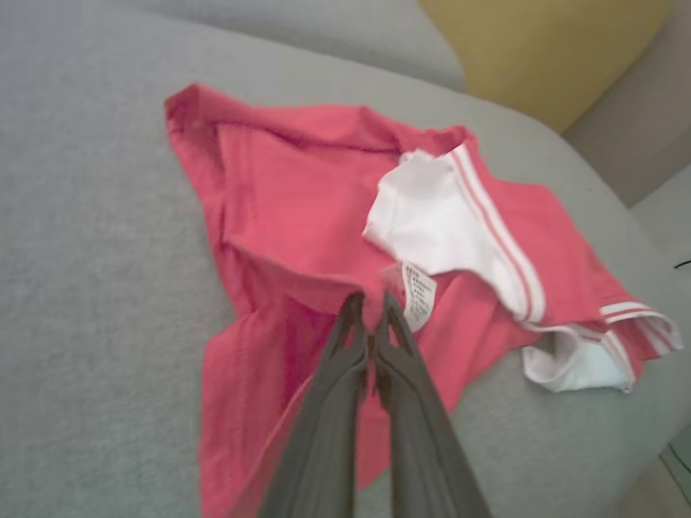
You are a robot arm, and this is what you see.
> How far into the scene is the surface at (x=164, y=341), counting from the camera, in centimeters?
15.1
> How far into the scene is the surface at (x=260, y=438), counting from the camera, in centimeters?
13.9
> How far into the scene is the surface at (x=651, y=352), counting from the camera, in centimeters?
28.2
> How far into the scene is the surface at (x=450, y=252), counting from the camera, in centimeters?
22.0
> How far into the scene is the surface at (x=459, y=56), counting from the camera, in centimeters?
74.3
